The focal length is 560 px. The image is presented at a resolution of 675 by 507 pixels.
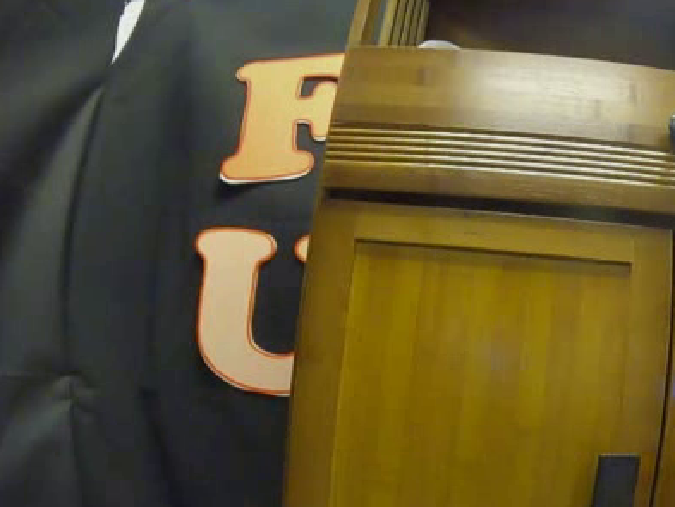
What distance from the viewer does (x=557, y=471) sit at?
1.141 feet

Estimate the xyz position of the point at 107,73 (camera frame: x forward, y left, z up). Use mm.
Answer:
(1163, 559, 480)

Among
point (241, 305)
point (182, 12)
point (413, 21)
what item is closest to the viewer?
point (413, 21)

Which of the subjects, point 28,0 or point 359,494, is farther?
point 28,0

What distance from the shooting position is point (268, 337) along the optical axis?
39.18 inches

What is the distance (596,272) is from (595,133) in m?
0.13

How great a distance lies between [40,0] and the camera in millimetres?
904

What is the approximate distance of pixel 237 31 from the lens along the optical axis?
3.876ft

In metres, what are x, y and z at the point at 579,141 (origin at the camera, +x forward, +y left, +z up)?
(0.395, -0.187, 0.103)

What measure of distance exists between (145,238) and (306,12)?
0.66 m

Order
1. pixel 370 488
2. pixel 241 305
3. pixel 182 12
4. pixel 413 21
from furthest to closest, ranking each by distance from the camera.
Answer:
pixel 182 12 > pixel 241 305 > pixel 413 21 > pixel 370 488

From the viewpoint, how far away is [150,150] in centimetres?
112.8

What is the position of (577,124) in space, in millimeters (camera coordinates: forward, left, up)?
(399, -188, 121)

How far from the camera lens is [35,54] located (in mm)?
935

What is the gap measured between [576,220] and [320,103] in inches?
29.95

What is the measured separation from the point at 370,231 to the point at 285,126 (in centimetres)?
70.1

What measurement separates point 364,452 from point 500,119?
1.028 ft

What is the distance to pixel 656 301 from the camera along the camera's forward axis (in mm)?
357

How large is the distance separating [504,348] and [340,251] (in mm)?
147

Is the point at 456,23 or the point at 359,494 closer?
the point at 359,494

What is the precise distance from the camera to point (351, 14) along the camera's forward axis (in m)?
1.12

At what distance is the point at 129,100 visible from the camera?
3.782ft

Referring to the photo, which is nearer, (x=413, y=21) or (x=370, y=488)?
(x=370, y=488)
